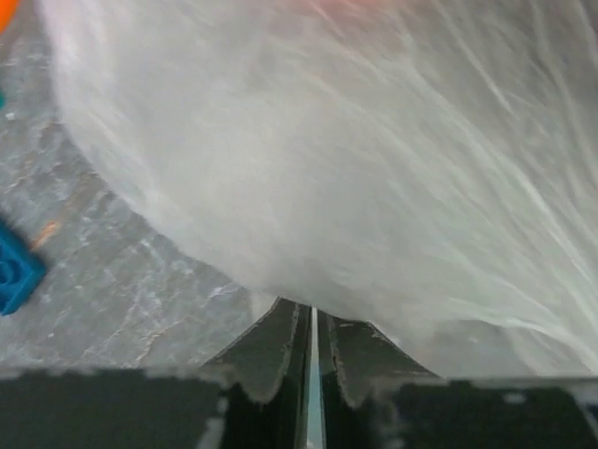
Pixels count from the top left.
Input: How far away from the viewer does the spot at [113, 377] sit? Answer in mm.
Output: 34 mm
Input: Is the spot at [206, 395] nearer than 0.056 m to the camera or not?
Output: yes
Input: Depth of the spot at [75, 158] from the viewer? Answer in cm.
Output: 26.5 cm
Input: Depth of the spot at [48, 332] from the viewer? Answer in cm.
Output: 27.4 cm
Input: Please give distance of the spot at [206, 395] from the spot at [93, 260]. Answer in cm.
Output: 25.3 cm
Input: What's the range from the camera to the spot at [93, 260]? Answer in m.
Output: 0.265 m
